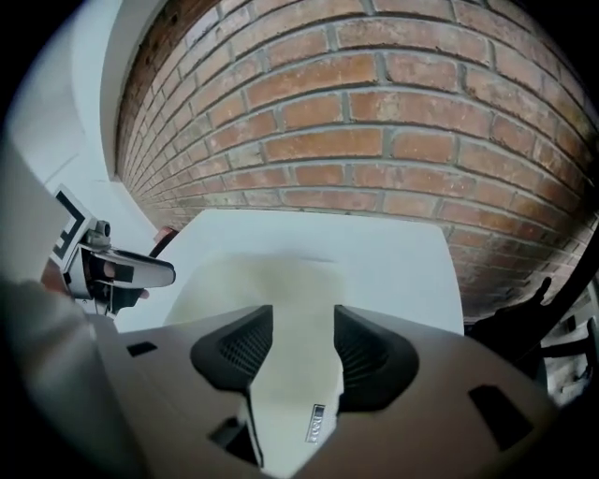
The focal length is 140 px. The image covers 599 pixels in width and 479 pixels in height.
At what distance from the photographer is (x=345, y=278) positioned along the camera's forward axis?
0.23 m

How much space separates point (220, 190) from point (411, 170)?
1.708ft

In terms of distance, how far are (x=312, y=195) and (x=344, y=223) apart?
0.10m

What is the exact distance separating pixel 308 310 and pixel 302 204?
24.3 centimetres

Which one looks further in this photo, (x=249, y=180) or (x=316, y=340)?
(x=249, y=180)

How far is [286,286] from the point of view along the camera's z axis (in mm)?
238

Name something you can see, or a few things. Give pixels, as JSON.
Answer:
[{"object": "small printed label", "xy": [316, 422]}]

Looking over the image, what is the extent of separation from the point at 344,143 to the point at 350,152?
0.02 m

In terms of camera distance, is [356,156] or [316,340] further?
[356,156]

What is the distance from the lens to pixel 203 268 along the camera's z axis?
31.3cm

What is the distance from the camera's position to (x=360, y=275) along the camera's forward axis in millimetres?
221

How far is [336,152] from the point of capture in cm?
23.0

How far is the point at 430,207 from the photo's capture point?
22.1cm

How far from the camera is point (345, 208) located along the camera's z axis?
308 millimetres

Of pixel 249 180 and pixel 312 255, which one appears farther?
pixel 249 180

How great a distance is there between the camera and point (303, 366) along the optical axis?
0.15 meters

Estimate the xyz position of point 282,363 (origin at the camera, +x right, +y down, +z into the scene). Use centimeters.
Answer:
(-2.7, 17.1, 15.5)

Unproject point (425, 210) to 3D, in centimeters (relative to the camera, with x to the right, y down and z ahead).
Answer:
(25.1, -5.5, 23.1)
